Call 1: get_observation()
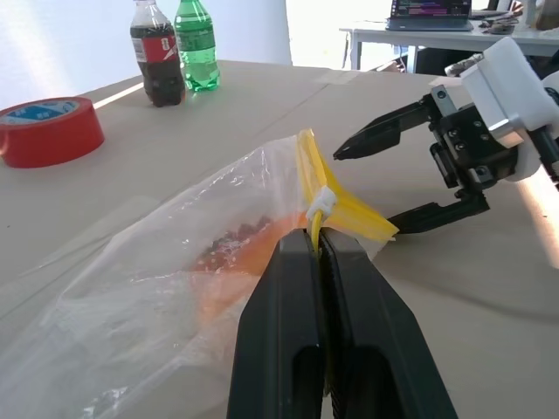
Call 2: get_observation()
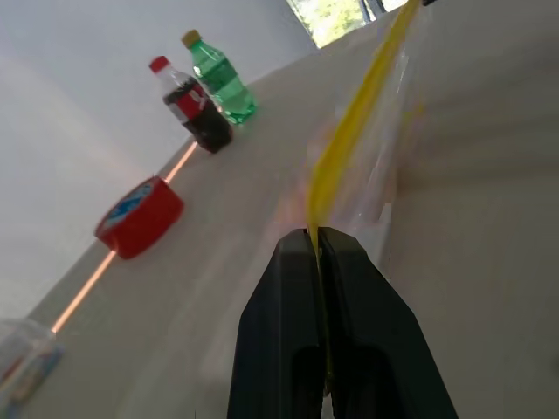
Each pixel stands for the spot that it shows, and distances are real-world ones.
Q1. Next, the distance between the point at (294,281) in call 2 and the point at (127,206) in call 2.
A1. ~43.5 centimeters

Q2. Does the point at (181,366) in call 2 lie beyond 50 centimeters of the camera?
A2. no

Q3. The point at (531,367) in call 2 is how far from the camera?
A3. ~11.5 centimeters

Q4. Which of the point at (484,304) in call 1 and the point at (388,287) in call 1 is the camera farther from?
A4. the point at (484,304) in call 1

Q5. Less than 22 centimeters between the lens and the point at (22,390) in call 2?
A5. no

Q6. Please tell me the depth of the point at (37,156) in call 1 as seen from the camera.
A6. ~38.2 centimeters

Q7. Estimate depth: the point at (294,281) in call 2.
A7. ~7.0 centimeters

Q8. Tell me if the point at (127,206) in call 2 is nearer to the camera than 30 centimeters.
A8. no

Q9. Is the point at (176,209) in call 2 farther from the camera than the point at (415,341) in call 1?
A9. yes

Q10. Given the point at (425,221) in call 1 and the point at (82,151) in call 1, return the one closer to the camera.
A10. the point at (425,221) in call 1

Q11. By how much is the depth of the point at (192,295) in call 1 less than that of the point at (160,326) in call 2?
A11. 7.4 centimeters

